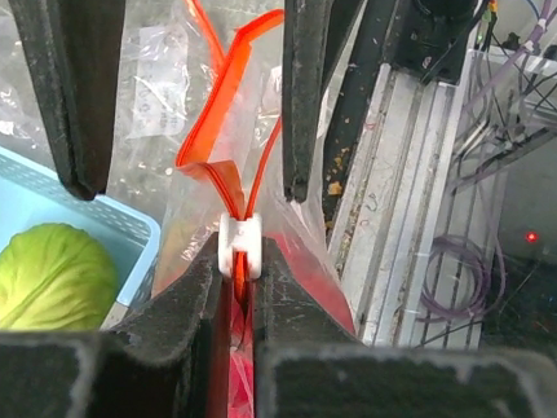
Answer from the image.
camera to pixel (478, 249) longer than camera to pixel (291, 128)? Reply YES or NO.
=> YES.
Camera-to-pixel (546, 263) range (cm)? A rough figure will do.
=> Approximately 88 cm.
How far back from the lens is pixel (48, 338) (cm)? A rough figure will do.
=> Approximately 3 cm.
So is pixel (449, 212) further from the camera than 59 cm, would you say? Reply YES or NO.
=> YES.
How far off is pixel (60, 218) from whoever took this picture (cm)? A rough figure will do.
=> Approximately 46 cm.
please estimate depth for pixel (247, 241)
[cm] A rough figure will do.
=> Approximately 11 cm.
